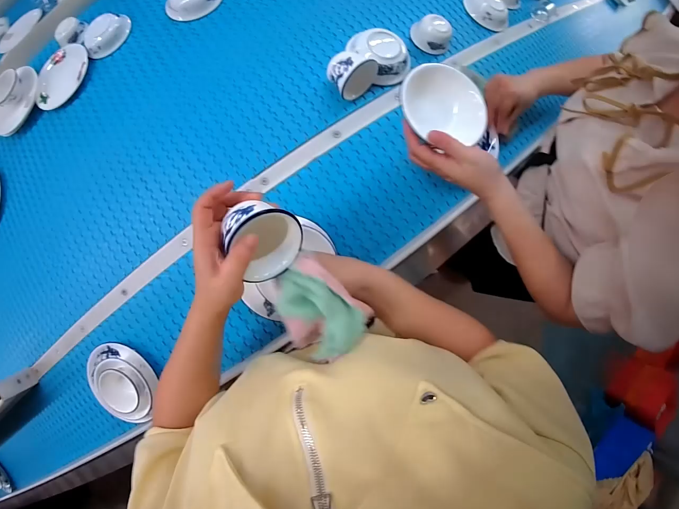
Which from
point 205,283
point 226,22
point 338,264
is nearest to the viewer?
point 205,283

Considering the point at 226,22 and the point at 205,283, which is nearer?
the point at 205,283

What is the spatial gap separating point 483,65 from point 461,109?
0.276 metres

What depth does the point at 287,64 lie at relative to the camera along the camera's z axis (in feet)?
1.571

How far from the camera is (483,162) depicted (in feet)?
1.077

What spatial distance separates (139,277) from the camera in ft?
1.511

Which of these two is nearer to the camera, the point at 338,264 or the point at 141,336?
the point at 338,264

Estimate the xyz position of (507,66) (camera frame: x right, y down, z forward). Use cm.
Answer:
(35.5, -38.0, 53.0)

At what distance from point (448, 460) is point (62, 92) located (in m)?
0.786

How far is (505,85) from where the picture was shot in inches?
17.36

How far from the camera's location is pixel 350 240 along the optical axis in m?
0.501

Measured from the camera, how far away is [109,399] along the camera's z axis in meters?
0.402

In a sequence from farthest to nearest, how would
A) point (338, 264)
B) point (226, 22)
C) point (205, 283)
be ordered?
point (226, 22) > point (338, 264) > point (205, 283)

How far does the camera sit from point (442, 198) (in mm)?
522

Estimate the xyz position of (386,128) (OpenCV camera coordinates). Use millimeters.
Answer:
(78, -203, 502)

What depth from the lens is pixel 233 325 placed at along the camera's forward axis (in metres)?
0.482

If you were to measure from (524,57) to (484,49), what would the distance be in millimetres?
115

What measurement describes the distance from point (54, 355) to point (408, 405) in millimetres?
656

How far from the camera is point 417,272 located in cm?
56.3

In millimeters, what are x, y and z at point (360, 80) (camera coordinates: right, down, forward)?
(38, -271, 463)

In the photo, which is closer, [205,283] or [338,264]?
[205,283]

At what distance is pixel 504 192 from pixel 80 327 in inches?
27.55

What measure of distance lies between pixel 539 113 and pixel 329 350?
62.4 centimetres
